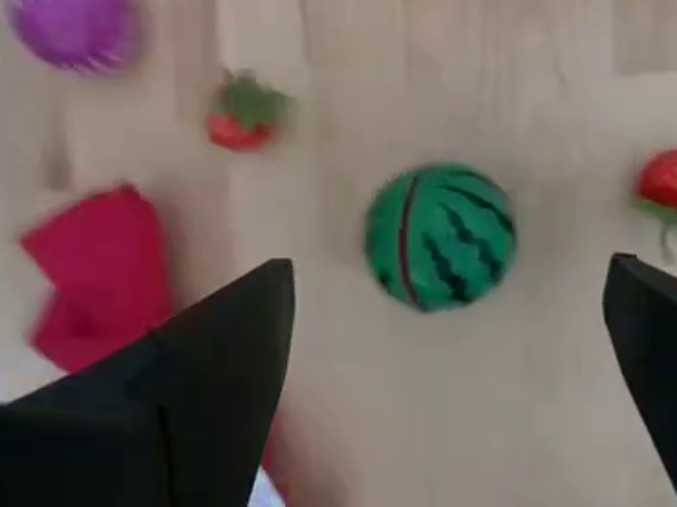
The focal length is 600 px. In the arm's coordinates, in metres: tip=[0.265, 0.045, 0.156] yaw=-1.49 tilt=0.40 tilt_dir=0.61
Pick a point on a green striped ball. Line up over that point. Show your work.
Green striped ball: at (440, 237)
Spot straight below the gripper: (482, 224)
Offset right in the picture ≈ -0.015 m
Offset up in the picture ≈ -0.005 m
Picture right, in the arm's axes = (cos(yaw), sin(yaw)) = (cos(-1.49), sin(-1.49)) = (0.081, -0.997)
Picture up, in the arm's axes = (-sin(yaw), cos(yaw)) = (0.997, 0.081)
Move = offset right · picture right + offset up · picture up = -0.015 · (0.081, -0.997) + (-0.005) · (0.997, 0.081) = (-0.006, 0.015) m
Goal = tip + move = (0.265, 0.045) + (-0.006, 0.015) = (0.259, 0.060) m
Length of the move = √((-0.006)² + 0.015²) = 0.016 m
Lined up before the move (within 0.02 m)? 0.016 < 0.02, so yes
